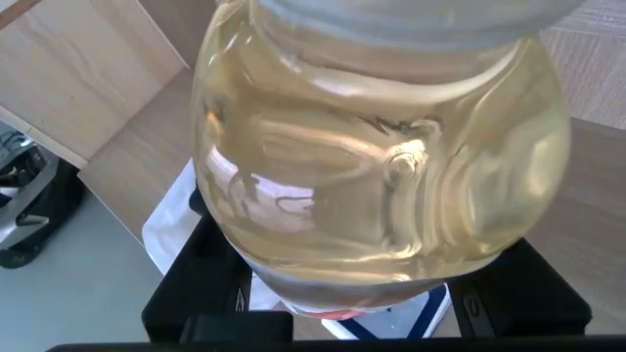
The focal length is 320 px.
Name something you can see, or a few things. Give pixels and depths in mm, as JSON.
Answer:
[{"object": "counter", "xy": [137, 167], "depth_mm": 598}]

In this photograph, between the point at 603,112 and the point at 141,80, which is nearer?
the point at 603,112

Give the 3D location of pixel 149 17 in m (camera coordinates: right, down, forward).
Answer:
(-0.315, -0.305, 0.613)

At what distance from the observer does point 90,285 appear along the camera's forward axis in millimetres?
1350

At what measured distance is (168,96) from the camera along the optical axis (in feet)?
2.320

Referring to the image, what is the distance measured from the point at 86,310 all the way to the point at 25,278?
0.437 m

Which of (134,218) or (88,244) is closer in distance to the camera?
(134,218)

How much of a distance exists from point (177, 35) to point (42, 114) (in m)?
0.289

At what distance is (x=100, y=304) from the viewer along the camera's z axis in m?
1.284

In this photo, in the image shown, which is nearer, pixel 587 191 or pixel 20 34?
pixel 587 191

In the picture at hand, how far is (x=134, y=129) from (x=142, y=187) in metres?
0.175

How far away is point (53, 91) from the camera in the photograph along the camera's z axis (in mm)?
567

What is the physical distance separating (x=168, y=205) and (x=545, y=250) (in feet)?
1.424

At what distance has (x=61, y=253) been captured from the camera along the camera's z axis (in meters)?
1.487

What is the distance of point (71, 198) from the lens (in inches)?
61.87

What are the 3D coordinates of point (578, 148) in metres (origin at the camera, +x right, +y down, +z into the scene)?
(0.329, -0.033, 0.391)

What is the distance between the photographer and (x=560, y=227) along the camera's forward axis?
348 millimetres

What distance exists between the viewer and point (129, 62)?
63.7 centimetres
